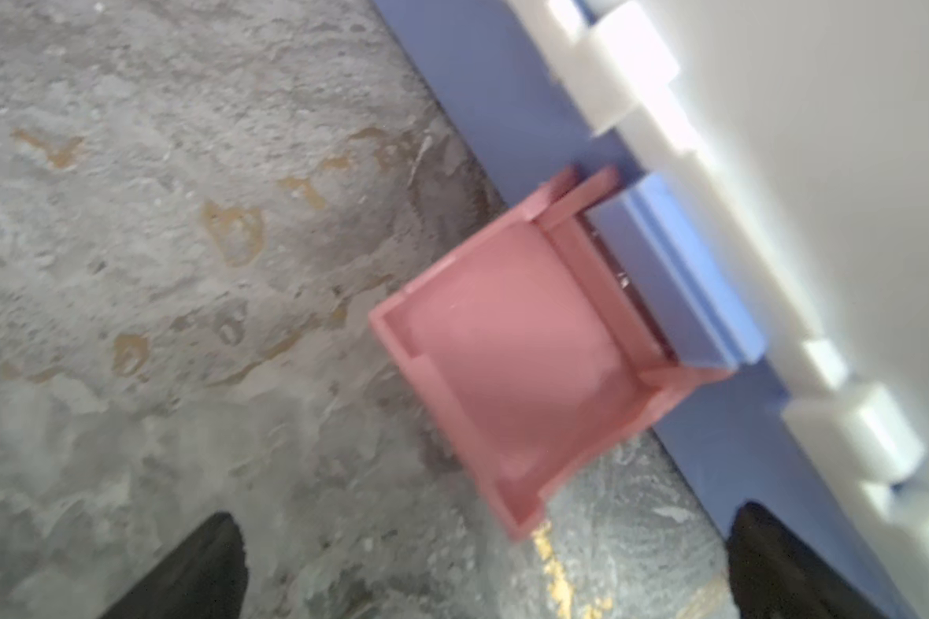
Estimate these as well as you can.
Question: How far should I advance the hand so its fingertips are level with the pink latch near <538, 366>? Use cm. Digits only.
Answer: 2.2

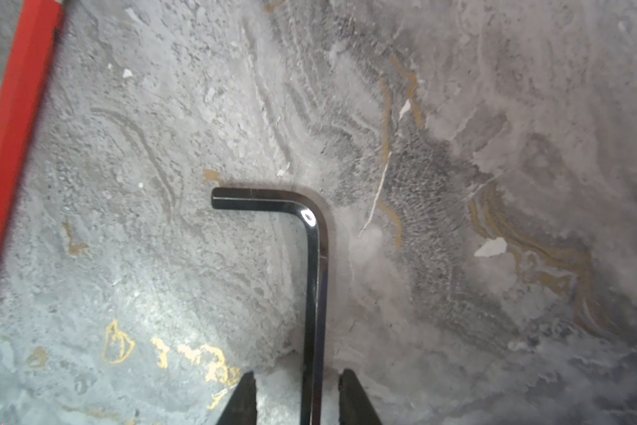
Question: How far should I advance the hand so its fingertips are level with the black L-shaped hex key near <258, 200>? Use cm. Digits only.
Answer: 4.3

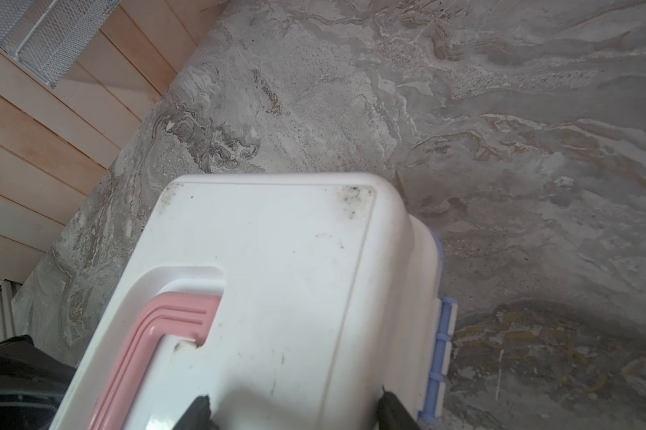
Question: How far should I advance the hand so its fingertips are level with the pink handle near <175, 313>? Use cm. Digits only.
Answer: 4.1

